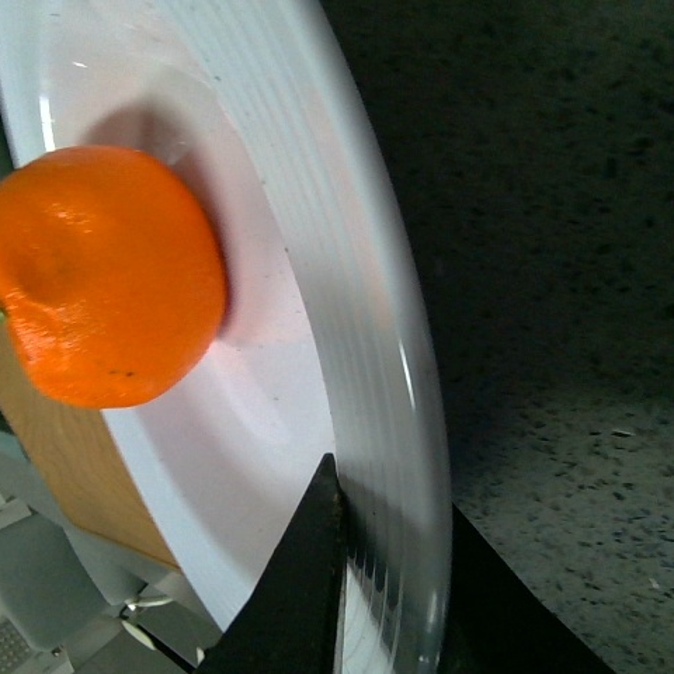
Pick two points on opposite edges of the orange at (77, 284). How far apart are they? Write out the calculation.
Real size ≈ 5.6 cm
Opposite edges: (4, 315), (213, 229)
Size in pixels = √((213 − 4)² + (315 − 229)²) = 226 px
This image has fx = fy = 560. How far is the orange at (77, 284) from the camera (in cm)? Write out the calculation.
Distance from the camera = focal length × real size ÷ size in pixels = 560 × 5.6 ÷ 226 = 13.9 cm
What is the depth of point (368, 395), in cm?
7.2
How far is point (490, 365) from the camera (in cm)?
13.1
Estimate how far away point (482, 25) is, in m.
0.099
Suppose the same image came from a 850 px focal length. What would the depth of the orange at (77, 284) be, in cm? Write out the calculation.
Distance from the camera = focal length × real size ÷ size in pixels = 850 × 5.6 ÷ 226 = 21.1 cm
